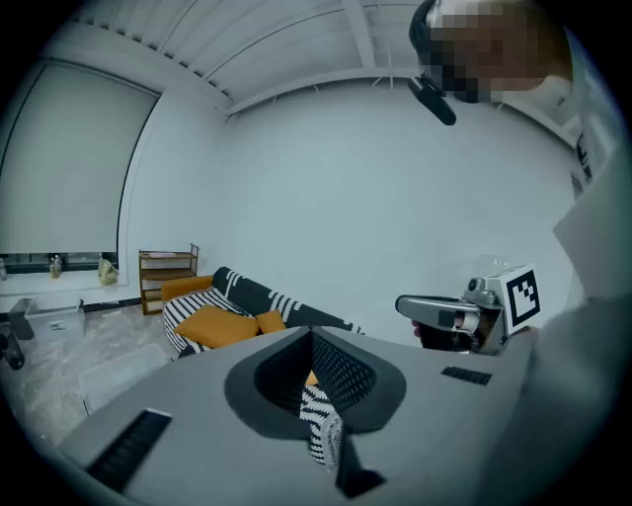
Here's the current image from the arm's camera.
### camera to the spot at pixel (x=251, y=203) distance pls
Answer in metres. Number only.
1.39

### I want to know how far the spot at pixel (x=292, y=270) is from the spot at pixel (x=244, y=161). Answer in metres. Number only.
1.37

### Depth check: is the spot at pixel (x=390, y=195) in front of the spot at pixel (x=244, y=161) from the camera's point of view? (Y/N)
Y.

